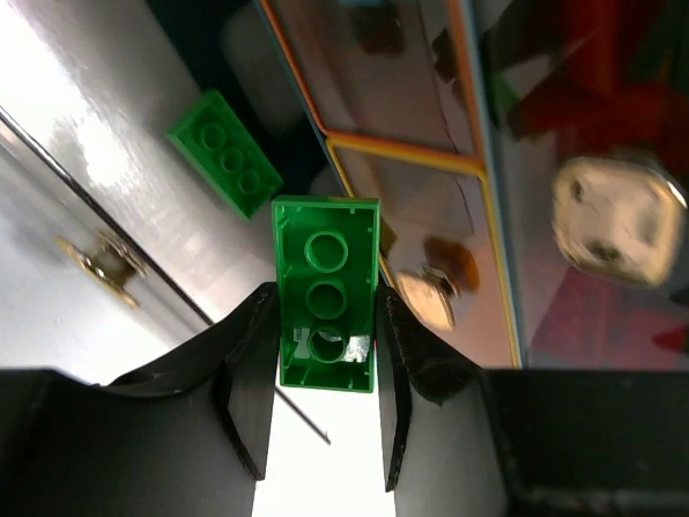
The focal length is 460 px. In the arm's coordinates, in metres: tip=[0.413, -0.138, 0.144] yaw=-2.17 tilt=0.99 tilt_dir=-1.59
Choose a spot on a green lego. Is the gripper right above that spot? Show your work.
Green lego: at (210, 135)
Spot straight below the gripper: (328, 294)
Gap right in the picture: about 0.038 m, after correcting for the viewing angle (in raw pixels, the point is left of the landing spot)
Gap up in the picture: about 0.035 m
Picture right, in the arm's axes = (cos(yaw), sin(yaw)) = (cos(-2.17), sin(-2.17)) = (-0.564, -0.826)
Picture up, in the arm's axes = (-sin(yaw), cos(yaw)) = (0.826, -0.564)
Move = gap right * picture right + gap up * picture up = 0.038 * (-0.564, -0.826) + 0.035 * (0.826, -0.564) = (0.007, -0.051) m
Goal = tip + move = (0.413, -0.138) + (0.007, -0.051) = (0.420, -0.189) m
Length of the move = sqrt(0.007^2 + (-0.051)^2) = 0.051 m
Lined up (within 0.02 m)? 0.051 >= 0.02, so no
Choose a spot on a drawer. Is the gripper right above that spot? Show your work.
Drawer: at (437, 227)
Spot straight below the gripper: (328, 294)
Gap right in the picture: about 0.061 m
Gap up in the picture: about 0.007 m
Picture right, in the arm's axes = (cos(yaw), sin(yaw)) = (cos(-2.17), sin(-2.17)) = (-0.564, -0.826)
Picture up, in the arm's axes = (-sin(yaw), cos(yaw)) = (0.826, -0.564)
Move = gap right * picture right + gap up * picture up = 0.061 * (-0.564, -0.826) + 0.007 * (0.826, -0.564) = (-0.029, -0.054) m
Goal = tip + move = (0.413, -0.138) + (-0.029, -0.054) = (0.384, -0.192) m
Length of the move = sqrt((-0.029)^2 + (-0.054)^2) = 0.061 m
Lined up (within 0.02 m)? 0.061 >= 0.02, so no
